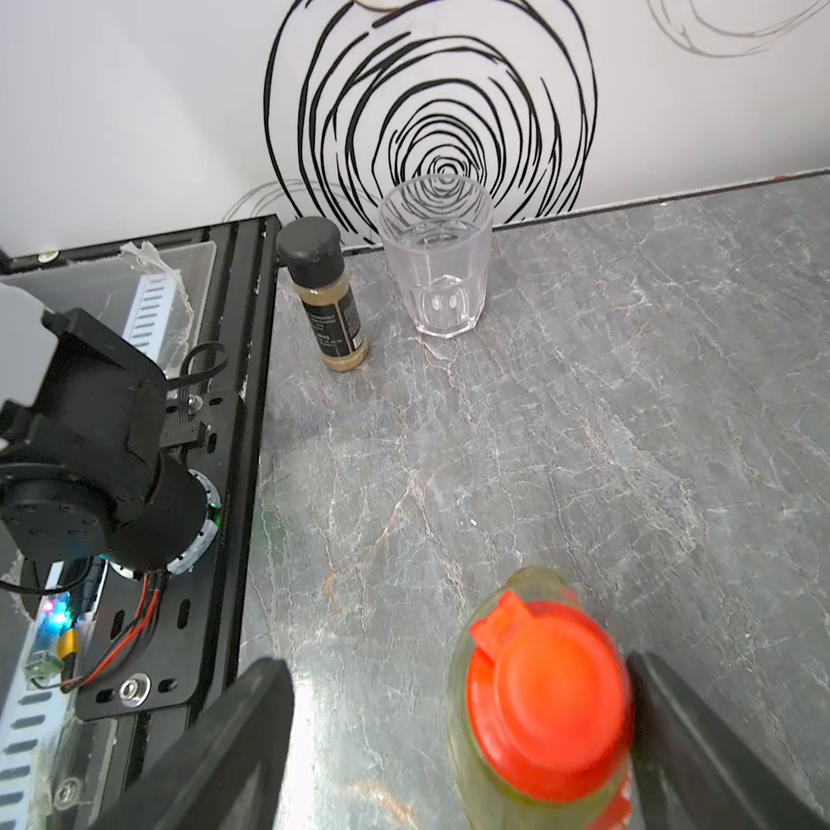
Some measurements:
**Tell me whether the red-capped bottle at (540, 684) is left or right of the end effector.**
Relative to the end effector, the red-capped bottle at (540, 684) falls on the right.

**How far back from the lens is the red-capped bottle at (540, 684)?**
The camera is separated from the red-capped bottle at (540, 684) by 76 millimeters.

